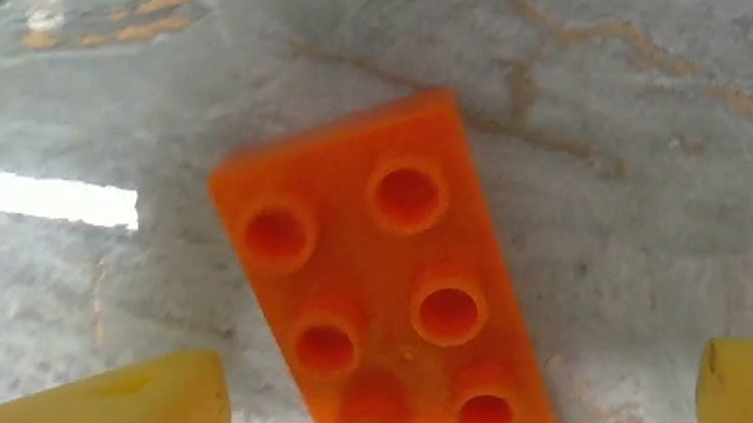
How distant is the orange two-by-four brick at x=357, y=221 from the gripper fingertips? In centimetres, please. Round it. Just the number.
3
